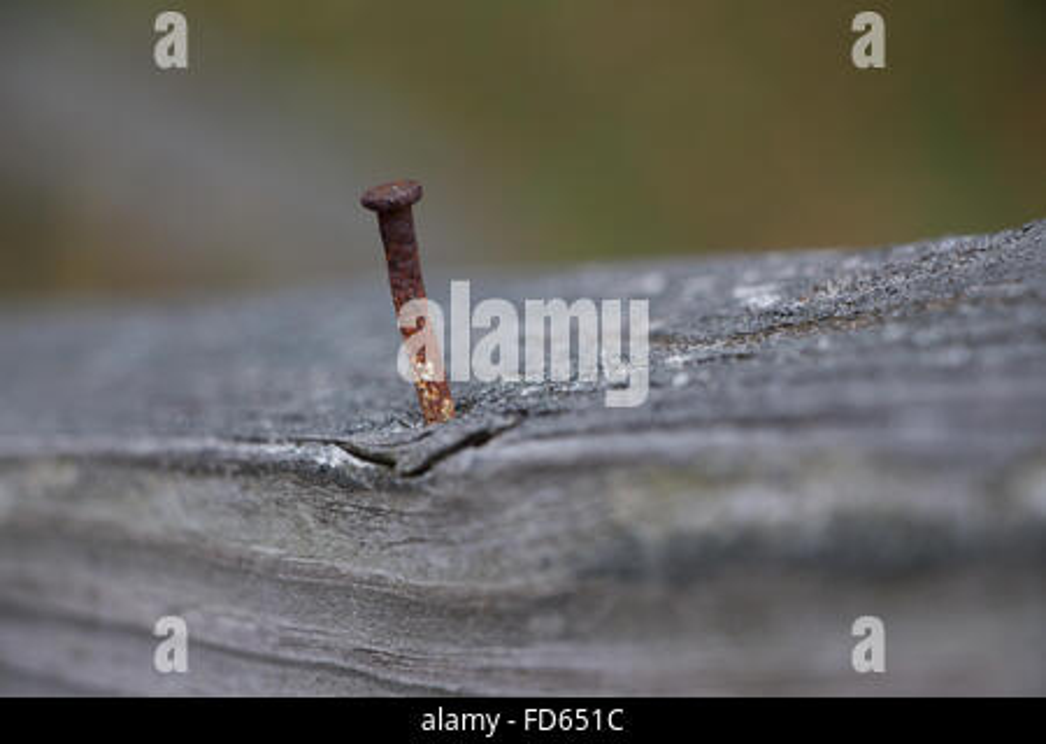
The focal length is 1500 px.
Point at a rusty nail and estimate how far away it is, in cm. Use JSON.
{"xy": [410, 289], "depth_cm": 20.4}
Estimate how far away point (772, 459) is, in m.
0.16
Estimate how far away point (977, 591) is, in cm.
15.0
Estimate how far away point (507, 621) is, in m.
0.18
